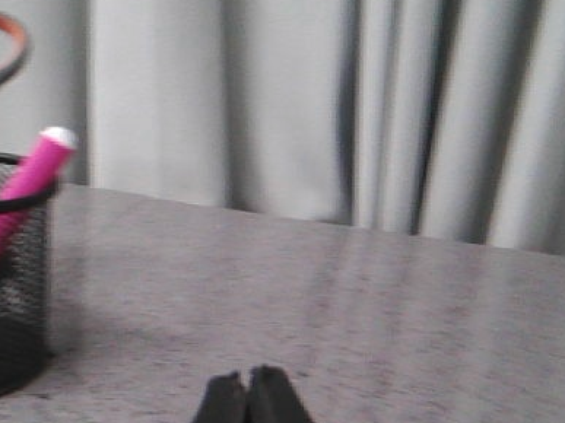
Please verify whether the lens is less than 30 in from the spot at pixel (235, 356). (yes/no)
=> Yes
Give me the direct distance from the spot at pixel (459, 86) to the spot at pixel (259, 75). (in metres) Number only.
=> 0.175
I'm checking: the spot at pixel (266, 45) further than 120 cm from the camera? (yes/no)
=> No
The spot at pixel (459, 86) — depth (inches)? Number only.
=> 23.0
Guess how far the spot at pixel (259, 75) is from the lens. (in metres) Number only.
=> 0.646
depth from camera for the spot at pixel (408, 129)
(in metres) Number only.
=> 0.600
